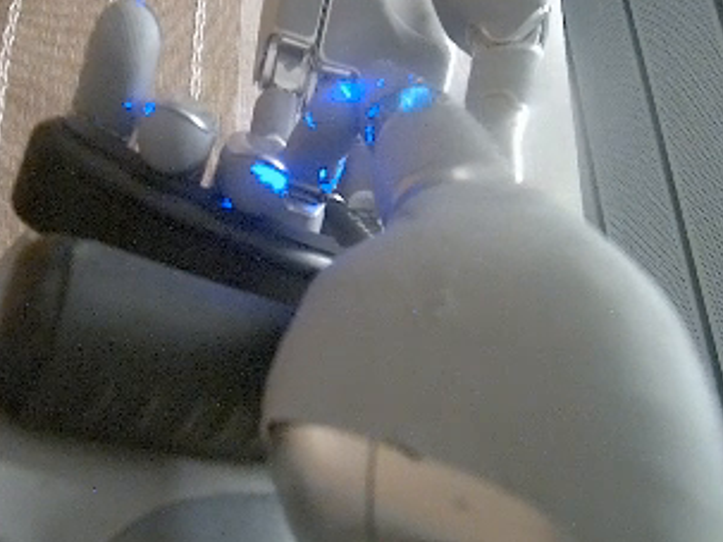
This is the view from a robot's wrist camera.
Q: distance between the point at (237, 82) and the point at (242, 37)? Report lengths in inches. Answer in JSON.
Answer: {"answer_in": 2.3}
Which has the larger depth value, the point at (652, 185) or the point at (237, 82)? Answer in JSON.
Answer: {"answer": "point at (652, 185)"}
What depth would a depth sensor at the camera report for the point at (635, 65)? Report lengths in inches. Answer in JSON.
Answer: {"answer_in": 62.0}
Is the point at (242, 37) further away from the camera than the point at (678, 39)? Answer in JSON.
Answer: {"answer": false}
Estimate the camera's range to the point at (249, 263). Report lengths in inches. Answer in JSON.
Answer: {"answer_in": 4.6}
